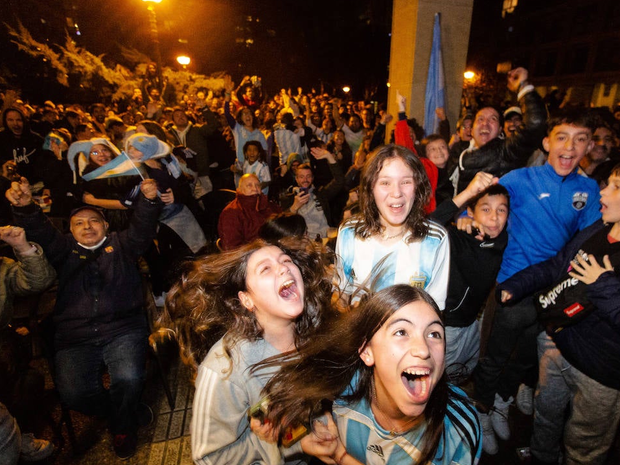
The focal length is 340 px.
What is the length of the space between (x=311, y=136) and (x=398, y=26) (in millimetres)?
4360

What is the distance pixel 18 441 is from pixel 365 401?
1573 millimetres

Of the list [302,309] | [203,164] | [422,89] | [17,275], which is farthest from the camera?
[203,164]

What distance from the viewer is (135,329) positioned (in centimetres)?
332

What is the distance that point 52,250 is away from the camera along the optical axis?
3.07 meters

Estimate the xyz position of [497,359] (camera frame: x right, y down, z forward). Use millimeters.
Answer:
(1670, 1115, 2801)

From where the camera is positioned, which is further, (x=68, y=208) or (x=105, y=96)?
(x=105, y=96)

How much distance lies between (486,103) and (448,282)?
1836 centimetres

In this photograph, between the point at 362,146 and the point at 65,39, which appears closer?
the point at 362,146

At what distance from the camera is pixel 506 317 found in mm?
2727

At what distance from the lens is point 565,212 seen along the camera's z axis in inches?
104

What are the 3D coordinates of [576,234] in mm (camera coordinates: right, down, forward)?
(2008, 18, 2334)

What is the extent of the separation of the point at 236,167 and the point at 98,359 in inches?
187

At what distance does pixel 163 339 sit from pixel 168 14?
90.9 feet

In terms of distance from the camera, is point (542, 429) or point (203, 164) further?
point (203, 164)

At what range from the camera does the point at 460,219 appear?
2663 mm

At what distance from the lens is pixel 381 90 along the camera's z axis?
3016cm

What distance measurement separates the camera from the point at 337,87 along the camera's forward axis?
3261cm

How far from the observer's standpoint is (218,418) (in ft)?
5.30

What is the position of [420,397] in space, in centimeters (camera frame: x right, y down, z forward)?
(46, 68, 134)

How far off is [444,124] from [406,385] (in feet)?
16.4

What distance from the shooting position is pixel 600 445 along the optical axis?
2077 millimetres

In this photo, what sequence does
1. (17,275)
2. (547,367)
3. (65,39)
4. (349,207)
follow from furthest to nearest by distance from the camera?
(65,39) > (349,207) > (17,275) > (547,367)
